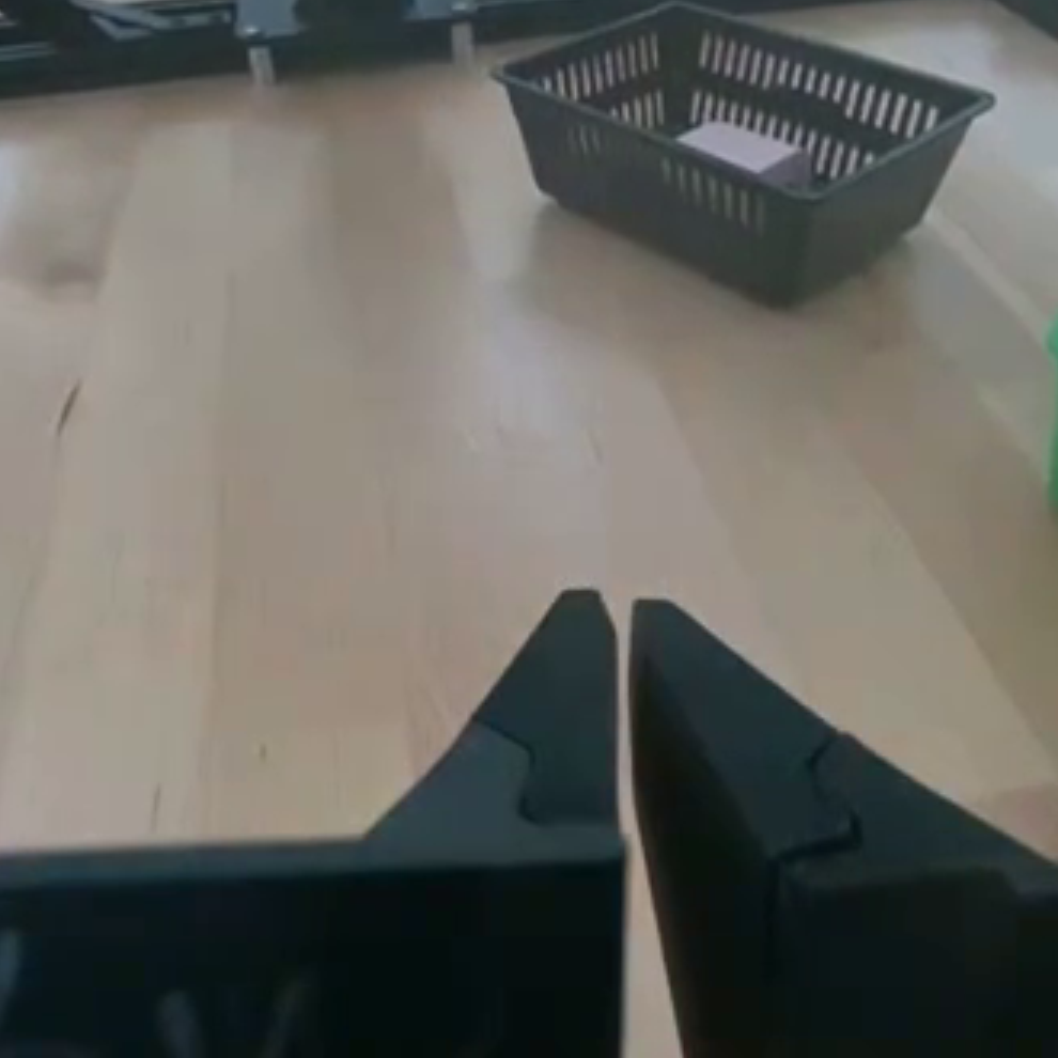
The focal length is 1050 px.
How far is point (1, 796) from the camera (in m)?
0.236
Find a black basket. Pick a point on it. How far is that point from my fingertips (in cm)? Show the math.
Where the fingertips would meet: at (651, 664), depth ≈ 10.9 cm
Black basket: at (678, 68), depth ≈ 45.9 cm
Ahead = object depth - fingertip depth = 45.9 - 10.9 = 35.0 cm
Right of the fingertips ≈ 4.6 cm
Down from the fingertips ≈ -20.3 cm
Straight-line distance = sqrt(ahead^2 + right^2 + down^2) = sqrt(35.0^2 + 4.6^2 + (-20.3)^2) = 40.7 cm
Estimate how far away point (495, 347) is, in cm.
36.3
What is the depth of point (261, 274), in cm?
40.4
